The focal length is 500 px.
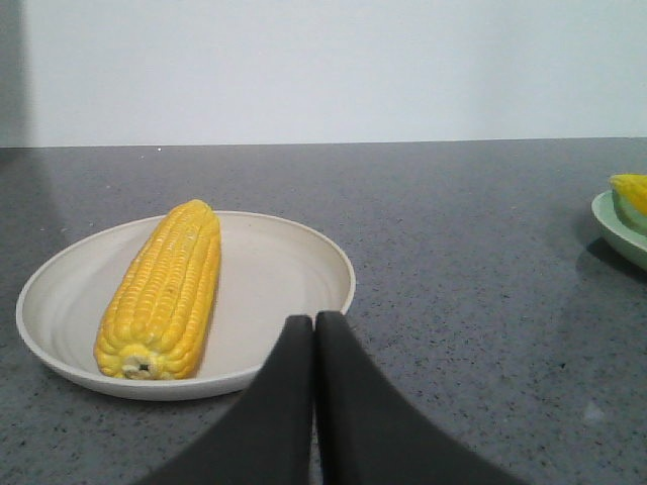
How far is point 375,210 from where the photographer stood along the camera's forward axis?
0.49m

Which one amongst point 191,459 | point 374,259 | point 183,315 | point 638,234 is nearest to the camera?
point 191,459

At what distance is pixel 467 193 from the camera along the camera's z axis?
53.5 centimetres

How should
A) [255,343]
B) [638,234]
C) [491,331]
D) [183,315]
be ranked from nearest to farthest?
1. [183,315]
2. [255,343]
3. [491,331]
4. [638,234]

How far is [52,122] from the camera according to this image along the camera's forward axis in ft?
2.13

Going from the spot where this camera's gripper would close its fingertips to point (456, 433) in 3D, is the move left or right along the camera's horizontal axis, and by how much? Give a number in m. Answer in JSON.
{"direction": "right", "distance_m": 0.068}

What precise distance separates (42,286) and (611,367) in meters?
0.34

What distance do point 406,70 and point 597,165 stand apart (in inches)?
10.75

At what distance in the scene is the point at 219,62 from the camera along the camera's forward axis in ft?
2.12

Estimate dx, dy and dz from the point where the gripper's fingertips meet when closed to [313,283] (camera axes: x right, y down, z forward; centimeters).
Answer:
(0.1, 1.2, 22.2)

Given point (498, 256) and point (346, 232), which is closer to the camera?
point (498, 256)

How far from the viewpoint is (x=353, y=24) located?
2.133 feet

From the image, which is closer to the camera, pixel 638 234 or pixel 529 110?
pixel 638 234

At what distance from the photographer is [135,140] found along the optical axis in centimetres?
67.3

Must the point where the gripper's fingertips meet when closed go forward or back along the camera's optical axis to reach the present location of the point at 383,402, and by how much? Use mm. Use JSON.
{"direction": "back", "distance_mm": 43}

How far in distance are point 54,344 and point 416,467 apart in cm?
26.6

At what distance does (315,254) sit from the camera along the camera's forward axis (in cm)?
36.7

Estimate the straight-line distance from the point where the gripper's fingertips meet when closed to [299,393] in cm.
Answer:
3.9

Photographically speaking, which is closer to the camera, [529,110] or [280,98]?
[280,98]

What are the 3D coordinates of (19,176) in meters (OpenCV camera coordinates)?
(-0.321, -0.050, 0.553)

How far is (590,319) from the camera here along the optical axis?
0.33m

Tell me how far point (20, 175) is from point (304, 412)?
1.913 feet

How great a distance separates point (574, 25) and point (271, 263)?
1.921ft

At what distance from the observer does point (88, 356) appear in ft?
0.89

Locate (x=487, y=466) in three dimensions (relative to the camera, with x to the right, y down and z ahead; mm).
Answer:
(21, 30, 61)

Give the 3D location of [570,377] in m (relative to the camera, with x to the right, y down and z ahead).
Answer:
(0.141, 0.085, 0.274)

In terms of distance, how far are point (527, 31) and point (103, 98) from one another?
57.1cm
